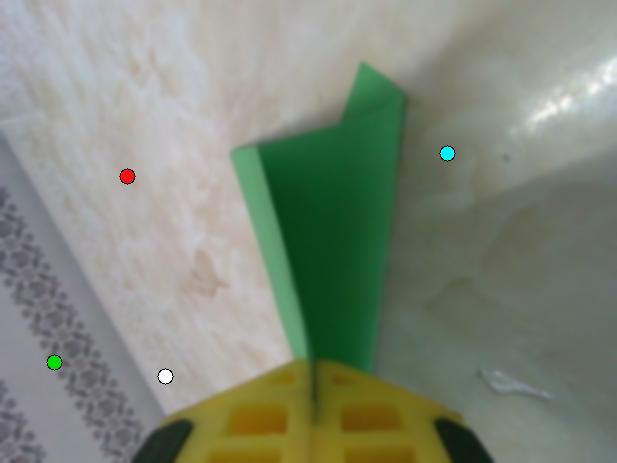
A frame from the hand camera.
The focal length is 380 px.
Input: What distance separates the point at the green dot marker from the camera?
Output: 25.0 in
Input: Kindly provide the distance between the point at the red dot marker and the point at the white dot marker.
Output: 12.8 in
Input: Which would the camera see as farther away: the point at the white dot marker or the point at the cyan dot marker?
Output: The point at the white dot marker
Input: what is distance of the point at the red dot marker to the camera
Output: 9.6 in
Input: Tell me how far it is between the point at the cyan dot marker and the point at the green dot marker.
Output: 29.8 in
